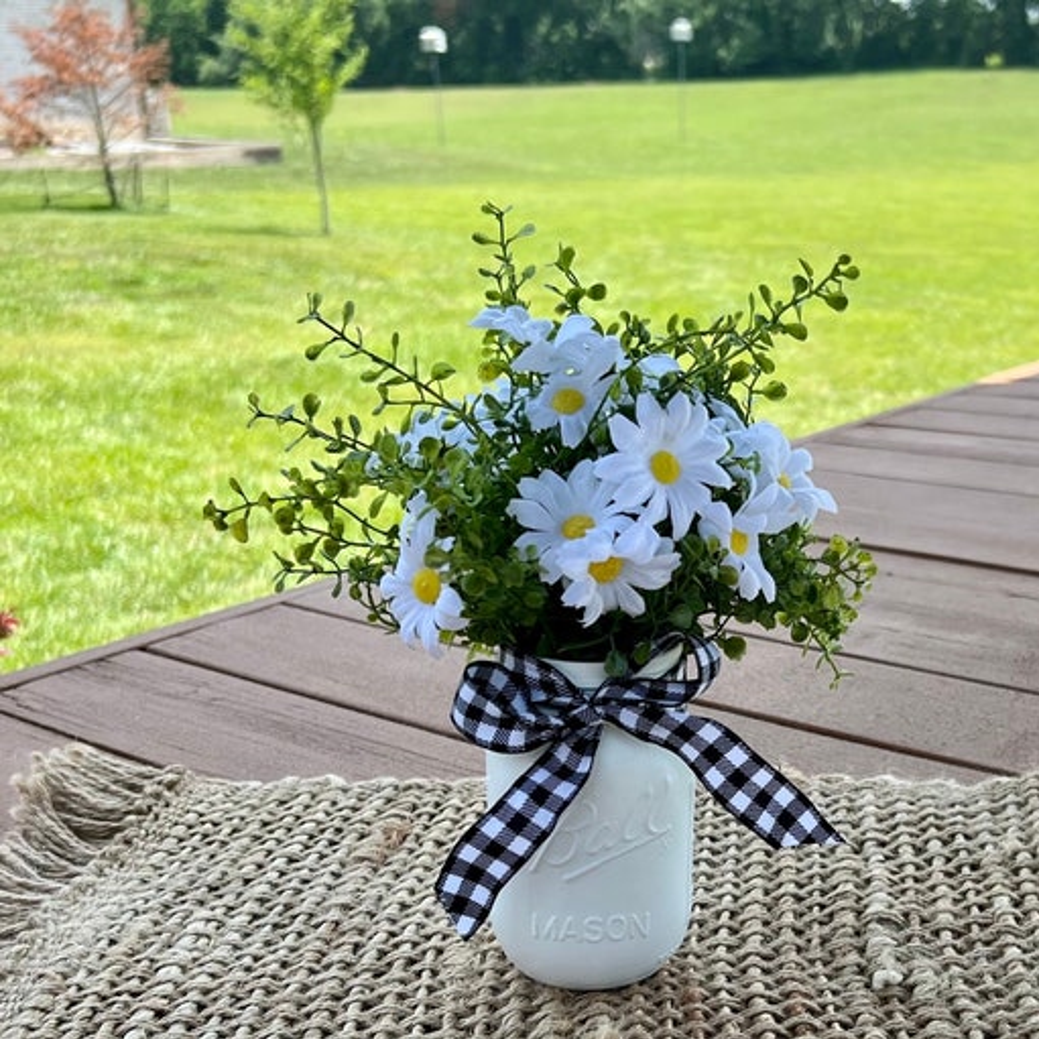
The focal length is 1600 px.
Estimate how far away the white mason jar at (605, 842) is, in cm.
71.4
